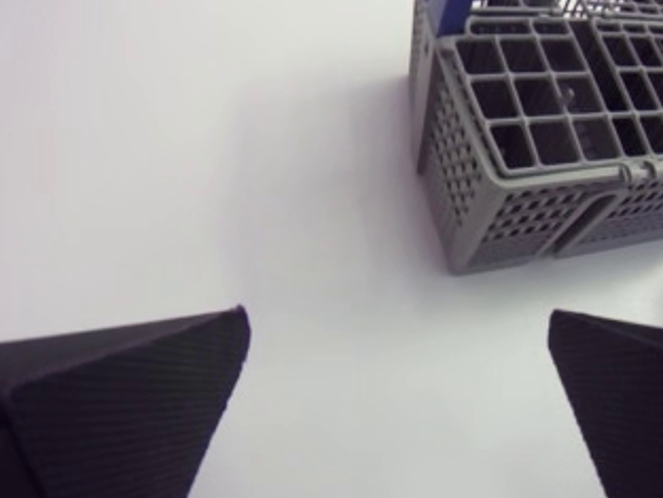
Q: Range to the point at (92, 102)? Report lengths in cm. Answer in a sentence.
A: The camera is separated from the point at (92, 102) by 32.1 centimetres.
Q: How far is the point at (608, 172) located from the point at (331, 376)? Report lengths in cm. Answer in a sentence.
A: Measured point to point, the point at (608, 172) and the point at (331, 376) are 16.8 centimetres apart.
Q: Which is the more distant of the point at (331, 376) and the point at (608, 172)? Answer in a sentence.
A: In this photo, of the point at (331, 376) and the point at (608, 172), the more distant one is the point at (331, 376).
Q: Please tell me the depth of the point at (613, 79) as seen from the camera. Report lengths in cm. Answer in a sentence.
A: The point at (613, 79) has a depth from the camera of 15.7 centimetres.
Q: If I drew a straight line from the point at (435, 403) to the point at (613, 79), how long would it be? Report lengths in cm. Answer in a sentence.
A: The point at (613, 79) lies at a distance from the point at (435, 403) of about 17.7 centimetres.
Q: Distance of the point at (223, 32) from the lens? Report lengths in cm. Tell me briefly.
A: The depth of the point at (223, 32) is 33.2 centimetres.
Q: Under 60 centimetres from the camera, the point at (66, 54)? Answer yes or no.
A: Yes.
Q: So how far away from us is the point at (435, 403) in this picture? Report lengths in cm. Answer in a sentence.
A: As far as I can tell, the point at (435, 403) is 23.7 centimetres from the camera.
